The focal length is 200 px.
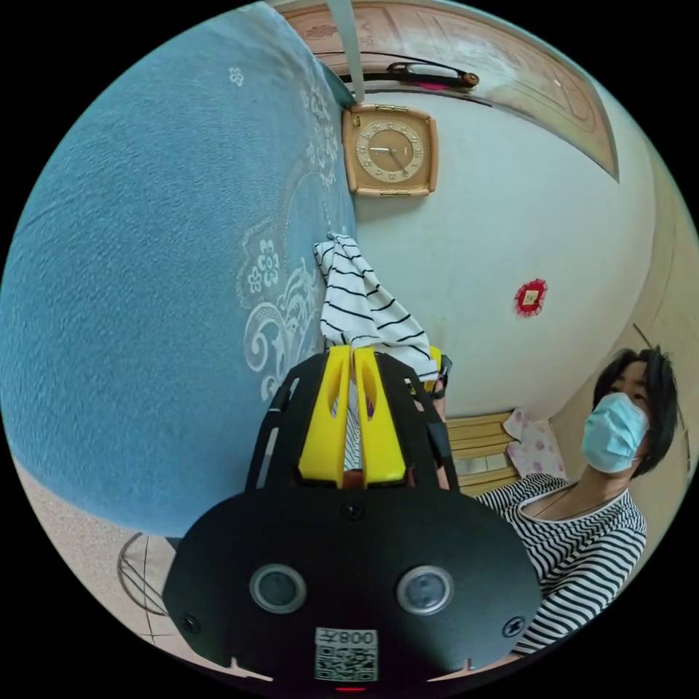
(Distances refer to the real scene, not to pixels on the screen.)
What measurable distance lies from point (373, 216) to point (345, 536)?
1.169 meters

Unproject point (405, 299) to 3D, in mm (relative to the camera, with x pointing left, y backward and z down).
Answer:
(-342, -1265, -364)

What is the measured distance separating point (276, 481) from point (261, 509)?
13mm

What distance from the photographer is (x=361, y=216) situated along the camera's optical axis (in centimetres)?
91.6

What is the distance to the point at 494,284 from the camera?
3.580 feet

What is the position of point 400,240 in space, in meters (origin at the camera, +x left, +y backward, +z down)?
(-0.257, -0.998, -0.630)

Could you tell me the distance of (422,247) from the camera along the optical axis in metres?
1.007

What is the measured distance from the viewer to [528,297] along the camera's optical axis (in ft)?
3.603

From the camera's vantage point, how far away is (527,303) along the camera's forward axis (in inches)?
44.59

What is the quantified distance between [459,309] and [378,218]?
2.611 ft

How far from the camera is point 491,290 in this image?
3.692ft

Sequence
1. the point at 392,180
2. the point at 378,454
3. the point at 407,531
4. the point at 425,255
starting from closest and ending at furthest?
the point at 407,531 < the point at 378,454 < the point at 392,180 < the point at 425,255

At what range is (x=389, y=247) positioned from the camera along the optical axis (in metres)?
1.032

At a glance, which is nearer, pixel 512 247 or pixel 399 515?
pixel 399 515

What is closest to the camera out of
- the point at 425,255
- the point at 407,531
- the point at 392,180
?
the point at 407,531

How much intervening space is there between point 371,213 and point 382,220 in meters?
0.069

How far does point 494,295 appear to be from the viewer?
114.8 cm

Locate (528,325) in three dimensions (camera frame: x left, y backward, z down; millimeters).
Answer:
(-1411, -1265, -241)

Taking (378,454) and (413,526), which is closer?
(413,526)

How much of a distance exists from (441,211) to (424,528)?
1.219 m

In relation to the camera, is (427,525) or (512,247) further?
(512,247)

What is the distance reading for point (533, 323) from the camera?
1.243 metres

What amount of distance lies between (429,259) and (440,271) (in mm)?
110
